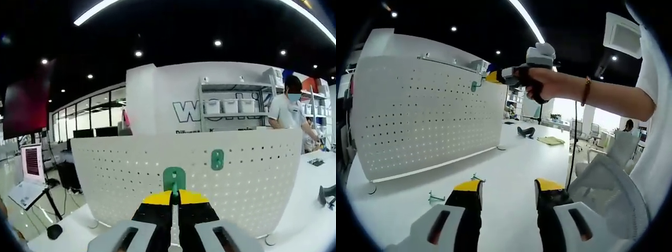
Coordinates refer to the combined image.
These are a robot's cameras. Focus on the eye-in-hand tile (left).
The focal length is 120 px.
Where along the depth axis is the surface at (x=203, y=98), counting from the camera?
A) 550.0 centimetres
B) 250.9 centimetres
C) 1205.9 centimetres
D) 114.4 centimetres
B)
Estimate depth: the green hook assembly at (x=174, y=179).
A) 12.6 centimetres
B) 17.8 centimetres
A)
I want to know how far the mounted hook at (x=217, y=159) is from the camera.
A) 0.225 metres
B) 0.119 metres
A)
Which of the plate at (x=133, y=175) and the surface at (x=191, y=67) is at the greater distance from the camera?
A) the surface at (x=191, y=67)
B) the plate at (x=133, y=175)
A)
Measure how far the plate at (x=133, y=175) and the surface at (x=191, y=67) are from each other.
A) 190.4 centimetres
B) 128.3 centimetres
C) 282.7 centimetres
C)
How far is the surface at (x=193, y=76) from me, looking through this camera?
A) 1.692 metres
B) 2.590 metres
B)
